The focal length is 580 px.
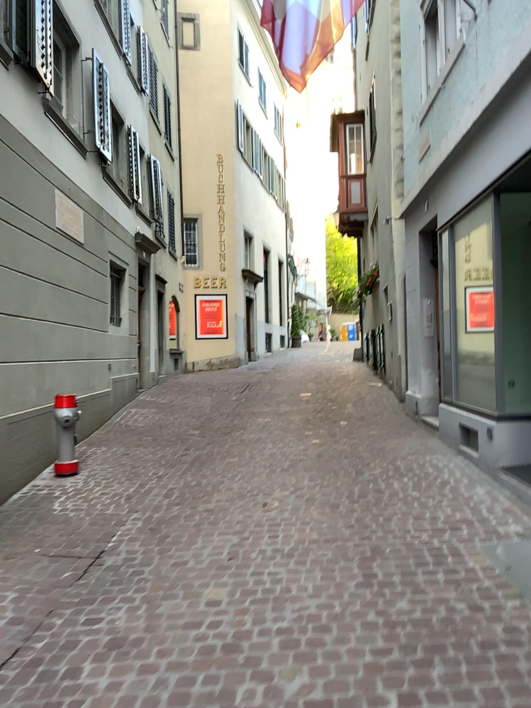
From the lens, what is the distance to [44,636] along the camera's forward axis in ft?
9.10

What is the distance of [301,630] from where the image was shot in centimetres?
260

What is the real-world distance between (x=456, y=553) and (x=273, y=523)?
1242 mm

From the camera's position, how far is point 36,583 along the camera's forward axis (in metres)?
3.31

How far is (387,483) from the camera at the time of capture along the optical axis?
4.69 meters

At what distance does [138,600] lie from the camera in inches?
119

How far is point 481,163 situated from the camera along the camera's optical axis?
4867 millimetres

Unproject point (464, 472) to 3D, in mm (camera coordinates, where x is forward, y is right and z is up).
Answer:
(4926, 1690, -1069)

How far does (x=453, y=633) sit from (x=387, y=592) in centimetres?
45

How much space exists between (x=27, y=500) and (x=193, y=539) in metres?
1.71

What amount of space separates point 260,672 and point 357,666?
38 cm

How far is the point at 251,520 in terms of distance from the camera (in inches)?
161

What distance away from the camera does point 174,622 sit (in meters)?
2.78

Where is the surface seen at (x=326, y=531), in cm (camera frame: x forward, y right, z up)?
(376, 40, -119)

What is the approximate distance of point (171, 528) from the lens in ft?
13.2

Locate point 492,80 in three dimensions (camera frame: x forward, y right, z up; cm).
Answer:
(413, 161, 188)
